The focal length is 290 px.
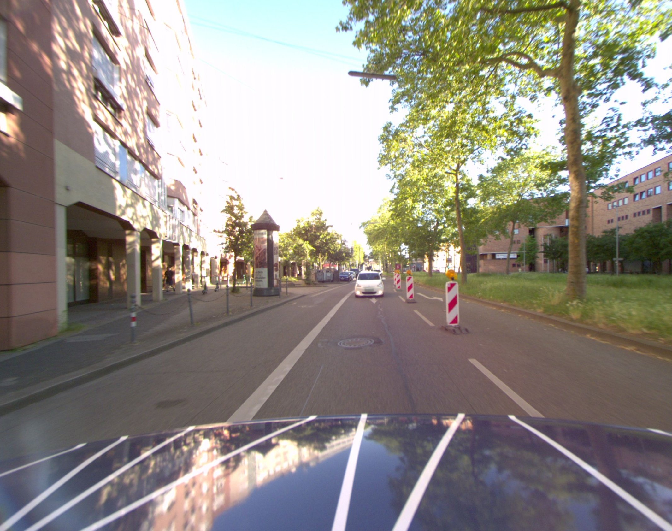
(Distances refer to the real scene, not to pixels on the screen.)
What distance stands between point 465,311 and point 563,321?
11.6ft

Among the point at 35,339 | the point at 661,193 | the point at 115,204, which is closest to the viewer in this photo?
the point at 35,339

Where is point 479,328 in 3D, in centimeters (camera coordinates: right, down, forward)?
(391, 172, 735)

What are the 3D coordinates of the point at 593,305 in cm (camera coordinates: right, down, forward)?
(728, 113, 734)

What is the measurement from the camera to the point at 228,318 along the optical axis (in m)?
10.4

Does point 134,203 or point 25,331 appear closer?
point 25,331

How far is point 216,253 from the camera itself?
3782 centimetres

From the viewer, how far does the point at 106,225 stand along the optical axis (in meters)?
11.6

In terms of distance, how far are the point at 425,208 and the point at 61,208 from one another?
992 inches

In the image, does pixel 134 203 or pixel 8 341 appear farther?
pixel 134 203

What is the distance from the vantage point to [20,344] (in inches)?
247

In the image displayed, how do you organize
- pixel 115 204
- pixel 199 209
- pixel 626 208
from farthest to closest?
pixel 626 208 → pixel 199 209 → pixel 115 204

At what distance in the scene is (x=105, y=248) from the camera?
15.7 m

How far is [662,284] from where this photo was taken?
13.8 metres

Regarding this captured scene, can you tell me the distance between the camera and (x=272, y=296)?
17527 mm

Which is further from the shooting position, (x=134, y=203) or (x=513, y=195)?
(x=513, y=195)

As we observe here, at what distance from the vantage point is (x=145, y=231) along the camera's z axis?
13.6 meters

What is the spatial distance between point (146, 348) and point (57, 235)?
3.71m

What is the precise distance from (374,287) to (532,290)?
804cm

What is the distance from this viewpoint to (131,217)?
12.1 m

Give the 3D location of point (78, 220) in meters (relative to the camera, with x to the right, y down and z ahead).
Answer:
(-8.63, -1.51, 10.77)

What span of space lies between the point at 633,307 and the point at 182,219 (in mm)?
24059

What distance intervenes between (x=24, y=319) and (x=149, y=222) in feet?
28.0
